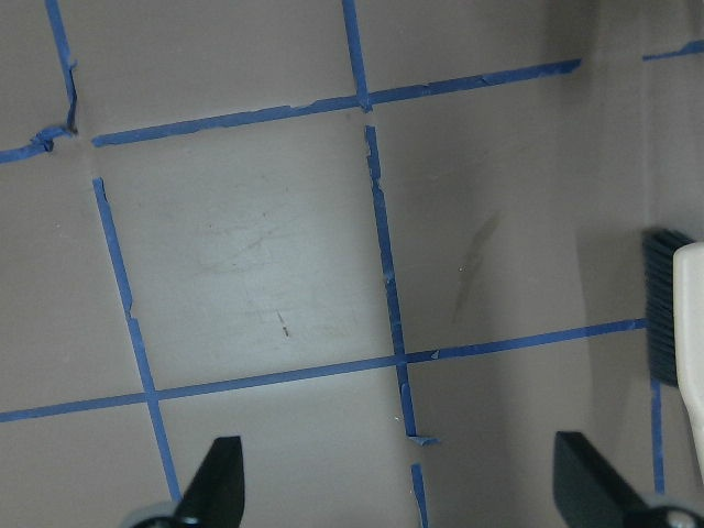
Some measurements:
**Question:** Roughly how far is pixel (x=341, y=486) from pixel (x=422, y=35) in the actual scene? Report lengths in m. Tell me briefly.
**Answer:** Straight-line distance, pixel (x=341, y=486) to pixel (x=422, y=35): 0.425 m.

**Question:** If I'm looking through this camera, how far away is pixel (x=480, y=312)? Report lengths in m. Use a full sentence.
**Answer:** The depth of pixel (x=480, y=312) is 0.472 m.

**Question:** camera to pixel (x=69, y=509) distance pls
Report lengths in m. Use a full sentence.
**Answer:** The estimated depth of pixel (x=69, y=509) from the camera is 0.508 m.

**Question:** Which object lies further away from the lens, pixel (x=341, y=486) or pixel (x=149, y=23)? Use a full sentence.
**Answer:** Of pixel (x=341, y=486) and pixel (x=149, y=23), the one sitting further away is pixel (x=341, y=486).

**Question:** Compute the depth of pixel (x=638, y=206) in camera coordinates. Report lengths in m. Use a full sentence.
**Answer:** From the lens, pixel (x=638, y=206) is about 0.453 m away.

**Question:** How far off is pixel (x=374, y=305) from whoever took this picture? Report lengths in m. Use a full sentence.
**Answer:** The range from the camera to pixel (x=374, y=305) is 0.469 m.

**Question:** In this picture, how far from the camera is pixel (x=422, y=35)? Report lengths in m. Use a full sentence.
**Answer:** Pixel (x=422, y=35) appears at a camera distance of 0.421 m.

